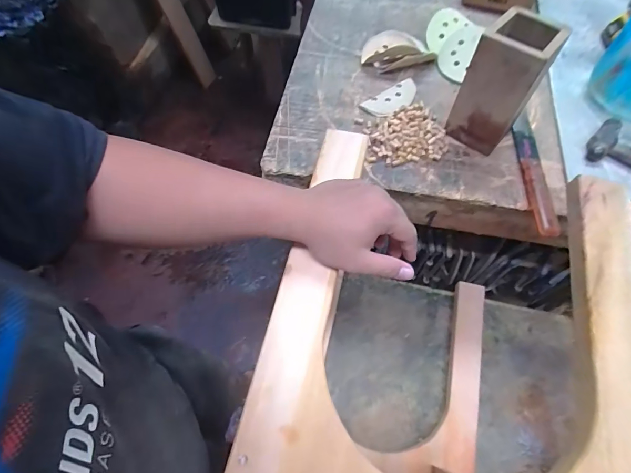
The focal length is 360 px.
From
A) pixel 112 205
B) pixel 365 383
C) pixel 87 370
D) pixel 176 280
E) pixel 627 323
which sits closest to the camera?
pixel 87 370

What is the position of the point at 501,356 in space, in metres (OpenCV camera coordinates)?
(0.400, 0.257, 0.782)

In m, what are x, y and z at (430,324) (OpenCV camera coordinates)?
(0.258, 0.196, 0.812)

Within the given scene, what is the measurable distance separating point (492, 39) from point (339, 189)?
0.29 meters

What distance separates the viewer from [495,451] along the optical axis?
0.71m

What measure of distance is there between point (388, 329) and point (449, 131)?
43.5 cm

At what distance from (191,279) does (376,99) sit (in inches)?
39.53

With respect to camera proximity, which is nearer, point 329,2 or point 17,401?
point 17,401

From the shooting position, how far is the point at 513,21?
1.663ft

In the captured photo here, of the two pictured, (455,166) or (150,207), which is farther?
(455,166)

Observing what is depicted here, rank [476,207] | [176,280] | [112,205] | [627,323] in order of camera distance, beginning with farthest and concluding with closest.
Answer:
[176,280], [476,207], [627,323], [112,205]

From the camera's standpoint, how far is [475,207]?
1.916 feet

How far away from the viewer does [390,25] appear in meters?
0.79

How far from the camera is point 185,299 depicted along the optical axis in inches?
53.15

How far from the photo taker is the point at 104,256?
135.1cm

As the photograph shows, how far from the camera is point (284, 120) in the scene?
0.65 meters

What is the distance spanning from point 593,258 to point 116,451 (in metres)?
0.48

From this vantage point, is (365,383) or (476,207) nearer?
(476,207)

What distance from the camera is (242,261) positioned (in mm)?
1387

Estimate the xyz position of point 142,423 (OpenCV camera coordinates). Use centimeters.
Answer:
(-12.7, 13.7, 26.6)

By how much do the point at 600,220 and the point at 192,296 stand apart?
1.25m

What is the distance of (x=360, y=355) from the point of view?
2.585 feet

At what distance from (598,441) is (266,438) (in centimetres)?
29.8
